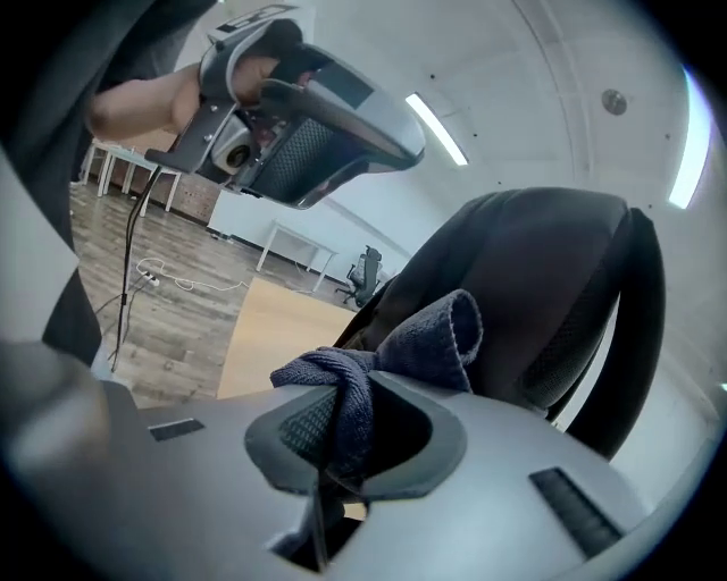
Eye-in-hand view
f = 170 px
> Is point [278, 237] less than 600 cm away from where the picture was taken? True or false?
True
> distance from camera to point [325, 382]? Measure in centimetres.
8.5 cm
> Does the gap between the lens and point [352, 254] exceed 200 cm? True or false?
True
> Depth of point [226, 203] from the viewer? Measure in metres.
2.359 m
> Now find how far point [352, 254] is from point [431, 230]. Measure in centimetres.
210.8 cm
